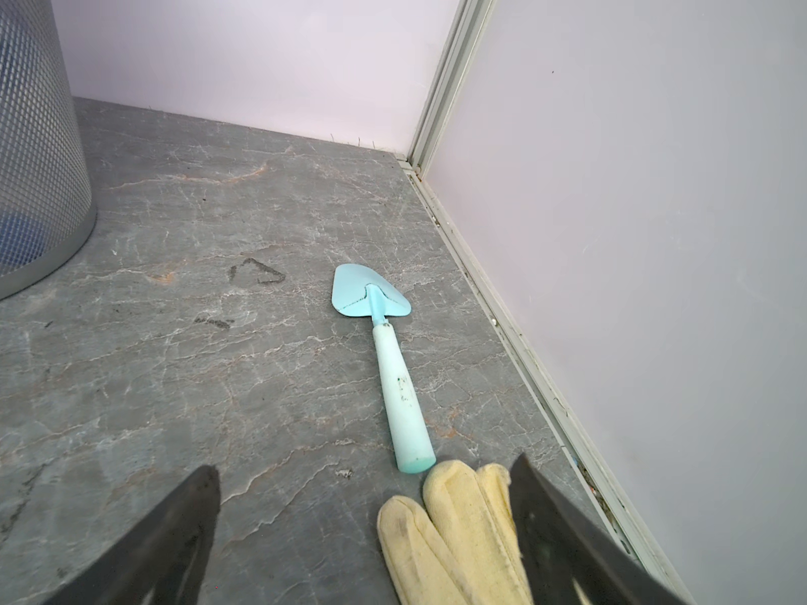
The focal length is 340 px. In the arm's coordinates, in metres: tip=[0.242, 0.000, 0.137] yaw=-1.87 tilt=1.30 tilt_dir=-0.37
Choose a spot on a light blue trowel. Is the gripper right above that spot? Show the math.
Light blue trowel: pixel (364, 295)
Going straight down, the gripper lands at: (302, 578)
Error right in the picture ≈ 0.028 m
Error up in the picture ≈ 0.179 m
Picture right, in the arm's axes = (cos(yaw), sin(yaw)) = (cos(-1.87), sin(-1.87)) = (-0.295, -0.956)
Picture up, in the arm's axes = (-sin(yaw), cos(yaw)) = (0.956, -0.295)
Move = error right × picture right + error up × picture up = 0.028 × (-0.295, -0.956) + 0.179 × (0.956, -0.295) = (0.163, -0.080) m
Goal = tip + move = (0.242, 0.000) + (0.163, -0.080) = (0.405, -0.080) m
Distance to move = √(0.163² + (-0.080)²) = 0.182 m
Lined up (within 0.02 m)? 0.182 ≥ 0.02, so no
